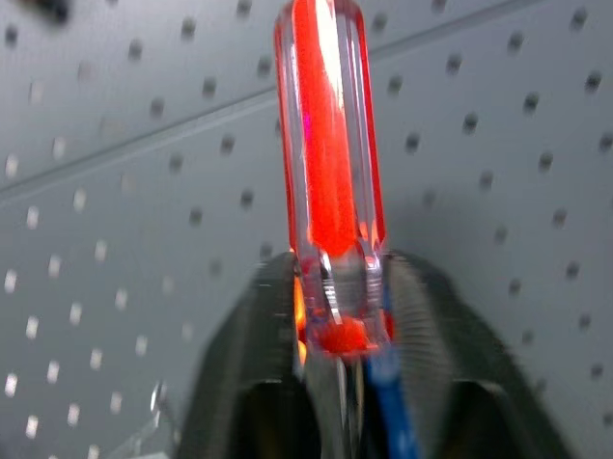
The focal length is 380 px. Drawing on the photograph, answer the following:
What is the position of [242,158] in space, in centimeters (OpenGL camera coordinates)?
(-3.0, 3.3, -17.6)

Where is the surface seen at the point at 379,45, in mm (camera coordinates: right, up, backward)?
(32, 81, -167)

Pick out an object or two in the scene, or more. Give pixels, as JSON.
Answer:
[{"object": "clear red handle", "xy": [328, 180]}]

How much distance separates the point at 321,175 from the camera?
0.092m

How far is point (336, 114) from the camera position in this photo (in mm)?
92

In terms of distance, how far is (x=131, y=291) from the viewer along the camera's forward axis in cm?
17.3

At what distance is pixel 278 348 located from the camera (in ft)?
0.212

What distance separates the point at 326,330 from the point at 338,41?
0.070 meters

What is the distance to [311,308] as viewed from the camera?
9.1cm

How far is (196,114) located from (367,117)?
4.20 inches

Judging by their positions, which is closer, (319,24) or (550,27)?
(319,24)

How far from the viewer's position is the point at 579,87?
0.542 ft

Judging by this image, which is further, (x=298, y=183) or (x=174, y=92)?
(x=174, y=92)

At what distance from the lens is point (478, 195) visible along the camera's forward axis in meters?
0.173

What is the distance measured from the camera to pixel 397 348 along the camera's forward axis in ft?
0.257

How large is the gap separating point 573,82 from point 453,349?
16.2 centimetres

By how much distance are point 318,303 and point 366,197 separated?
0.093ft
